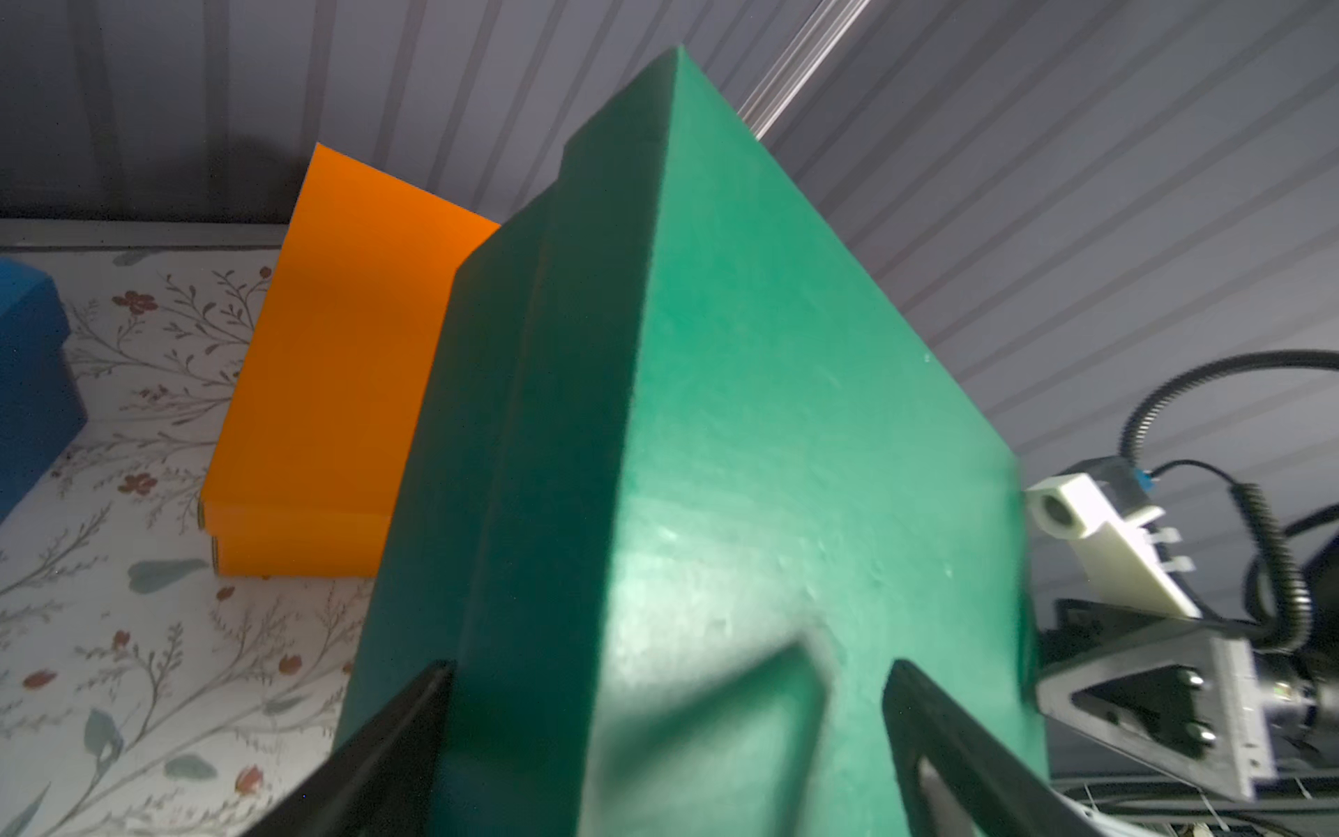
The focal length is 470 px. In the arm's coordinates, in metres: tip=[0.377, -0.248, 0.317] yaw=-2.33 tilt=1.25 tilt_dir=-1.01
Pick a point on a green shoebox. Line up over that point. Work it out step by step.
Green shoebox: at (725, 434)
Spot straight below the gripper: (669, 683)
Offset right in the image: about -0.012 m, after correcting for the viewing angle (in raw pixels, the point is right of the landing spot)
Offset up in the image: about 0.034 m
Image right, in the arm's axes = (cos(yaw), sin(yaw)) = (cos(-2.33), sin(-2.33)) = (-0.688, -0.725)
Image up, in the arm's axes = (-sin(yaw), cos(yaw)) = (0.725, -0.688)
Move = offset right * image right + offset up * image up = -0.012 * (-0.688, -0.725) + 0.034 * (0.725, -0.688) = (0.033, -0.015) m
Target = tip + move = (0.377, -0.248) + (0.033, -0.015) = (0.410, -0.263) m
Length of the move = sqrt(0.033^2 + (-0.015)^2) = 0.036 m
Lined up before moving (within 0.02 m)? 0.036 >= 0.02, so no
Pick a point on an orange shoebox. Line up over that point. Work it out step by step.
Orange shoebox: at (341, 363)
Spot straight below the gripper: (669, 683)
Offset right in the image: about -0.100 m
Offset up in the image: about 0.171 m
Image right, in the arm's axes = (cos(yaw), sin(yaw)) = (cos(-2.33), sin(-2.33)) = (-0.688, -0.725)
Image up, in the arm's axes = (-sin(yaw), cos(yaw)) = (0.725, -0.688)
Move = offset right * image right + offset up * image up = -0.100 * (-0.688, -0.725) + 0.171 * (0.725, -0.688) = (0.193, -0.045) m
Target = tip + move = (0.377, -0.248) + (0.193, -0.045) = (0.570, -0.293) m
Length of the move = sqrt(0.193^2 + (-0.045)^2) = 0.198 m
Lined up before moving (within 0.02 m)? 0.198 >= 0.02, so no
